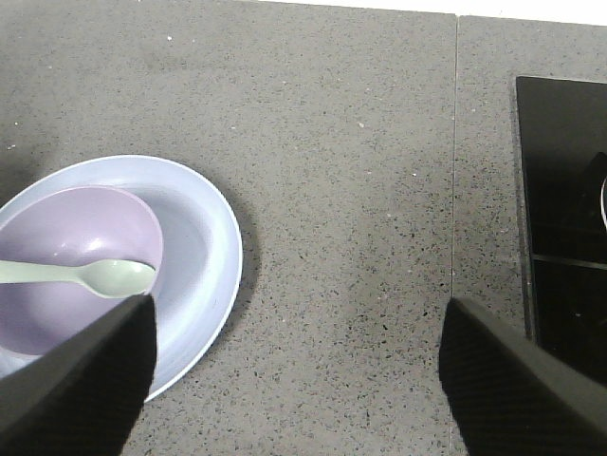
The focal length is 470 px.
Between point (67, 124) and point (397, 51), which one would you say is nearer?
point (67, 124)

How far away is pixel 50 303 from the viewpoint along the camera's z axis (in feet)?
1.221

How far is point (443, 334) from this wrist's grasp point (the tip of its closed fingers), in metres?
0.035

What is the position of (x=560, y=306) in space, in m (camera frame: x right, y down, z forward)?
(0.194, 0.070, 0.362)

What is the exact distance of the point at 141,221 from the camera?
37.3 cm

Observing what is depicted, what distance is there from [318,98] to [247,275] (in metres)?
0.218

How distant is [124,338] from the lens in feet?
0.324

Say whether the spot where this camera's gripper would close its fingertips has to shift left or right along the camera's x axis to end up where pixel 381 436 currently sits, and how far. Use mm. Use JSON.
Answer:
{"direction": "right", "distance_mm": 51}

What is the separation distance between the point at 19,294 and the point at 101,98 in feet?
0.812

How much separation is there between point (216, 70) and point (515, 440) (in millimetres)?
514

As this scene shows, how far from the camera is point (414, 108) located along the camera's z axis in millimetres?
489

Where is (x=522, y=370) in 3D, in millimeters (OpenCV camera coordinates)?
(39, 28, 85)

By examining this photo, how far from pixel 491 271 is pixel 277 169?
0.692 ft

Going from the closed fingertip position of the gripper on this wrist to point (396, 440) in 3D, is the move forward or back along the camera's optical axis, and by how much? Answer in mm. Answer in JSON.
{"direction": "forward", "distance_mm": 198}

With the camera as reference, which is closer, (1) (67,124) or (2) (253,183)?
(2) (253,183)

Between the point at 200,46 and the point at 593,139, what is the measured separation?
1.427ft

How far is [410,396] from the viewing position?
33.3 centimetres

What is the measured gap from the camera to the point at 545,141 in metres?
0.453

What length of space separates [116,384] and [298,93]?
44.7 centimetres

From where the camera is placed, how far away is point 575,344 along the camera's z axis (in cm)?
34.5

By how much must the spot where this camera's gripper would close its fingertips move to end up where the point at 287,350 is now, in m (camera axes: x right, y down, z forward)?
(-0.014, 0.072, 0.234)

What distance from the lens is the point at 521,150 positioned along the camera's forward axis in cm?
45.2

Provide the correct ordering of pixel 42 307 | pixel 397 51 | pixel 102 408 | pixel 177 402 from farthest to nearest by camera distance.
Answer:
pixel 397 51, pixel 42 307, pixel 177 402, pixel 102 408

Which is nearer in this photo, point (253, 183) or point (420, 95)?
point (253, 183)

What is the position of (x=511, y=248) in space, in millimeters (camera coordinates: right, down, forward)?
(172, 28, 395)

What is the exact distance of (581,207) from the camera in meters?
0.409

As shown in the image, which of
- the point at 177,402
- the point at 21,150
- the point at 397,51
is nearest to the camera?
the point at 177,402
